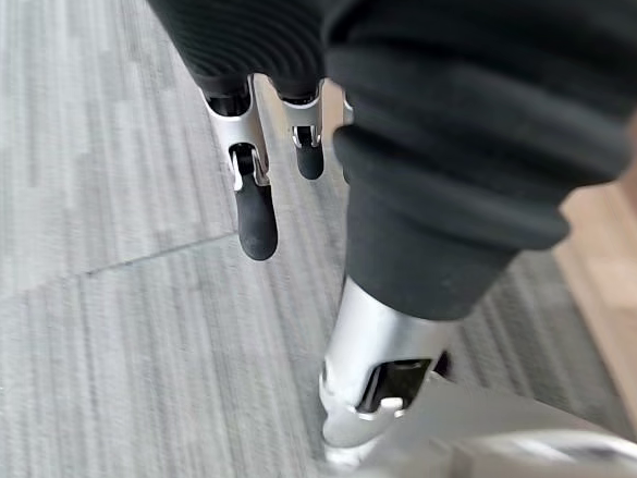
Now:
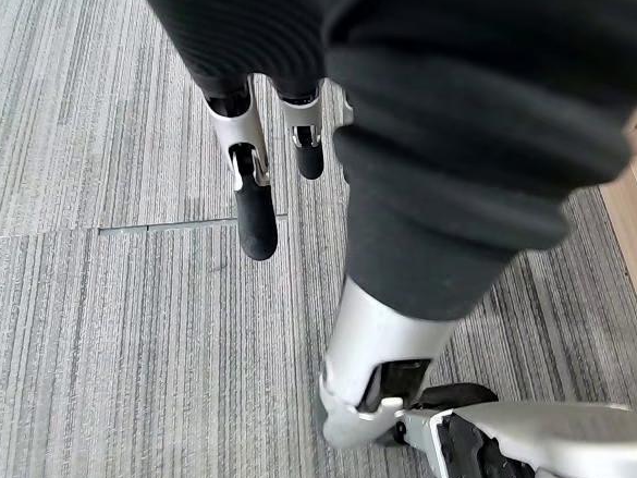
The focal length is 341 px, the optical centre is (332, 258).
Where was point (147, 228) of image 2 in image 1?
[129, 264]
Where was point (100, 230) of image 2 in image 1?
[89, 274]
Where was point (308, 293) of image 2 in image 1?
[278, 294]
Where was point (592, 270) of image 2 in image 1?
hidden
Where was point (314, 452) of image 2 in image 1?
[305, 423]
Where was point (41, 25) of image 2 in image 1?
out of view
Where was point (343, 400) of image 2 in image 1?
on the gripper
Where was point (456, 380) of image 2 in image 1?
hidden
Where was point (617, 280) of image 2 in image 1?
hidden
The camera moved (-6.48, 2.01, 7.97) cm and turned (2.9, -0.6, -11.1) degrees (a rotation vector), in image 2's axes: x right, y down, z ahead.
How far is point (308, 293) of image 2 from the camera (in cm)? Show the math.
In image 1: (278, 294)
Lens distortion: small
Without the rotation = (278, 294) rotated by (-2.9, 0.6, 11.1) degrees = (274, 301)
Disparity in x = 274 - 308 = -34 px
Pixels from centre = 274 - 332 = -58 px
Depth = (focal length · move right - pixels from centre · move ahead) / disparity = (341 · (-6.48) - (-58) · 7.97) / (-34) = (-2209.68 - (-462.26)) / (-34) = -1747.42 / (-34) = 51.4 cm
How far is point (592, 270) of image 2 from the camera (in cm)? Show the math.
In image 1: hidden, so can't triangulate
Estimated depth ≈ 51.2 cm
